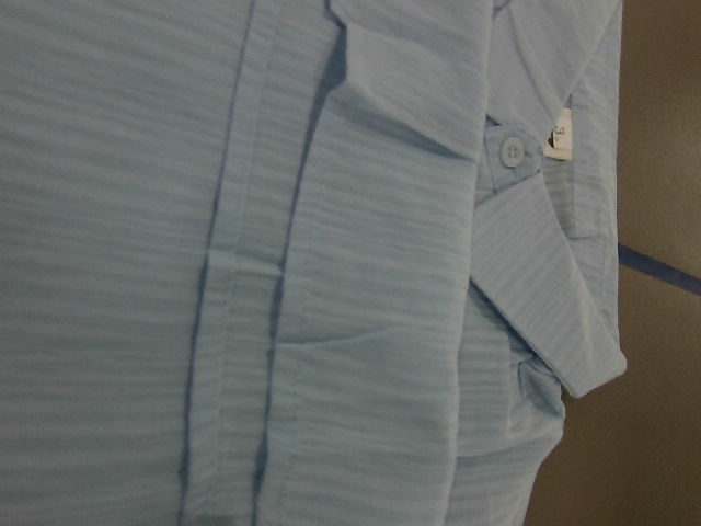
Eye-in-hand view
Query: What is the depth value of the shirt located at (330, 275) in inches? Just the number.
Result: 6.4
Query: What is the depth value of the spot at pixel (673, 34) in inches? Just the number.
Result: 12.0
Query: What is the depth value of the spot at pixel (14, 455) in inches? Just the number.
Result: 4.5
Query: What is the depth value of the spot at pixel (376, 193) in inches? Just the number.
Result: 6.7
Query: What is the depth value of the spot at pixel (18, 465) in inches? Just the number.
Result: 4.5
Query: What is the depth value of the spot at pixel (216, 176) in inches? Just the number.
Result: 5.6
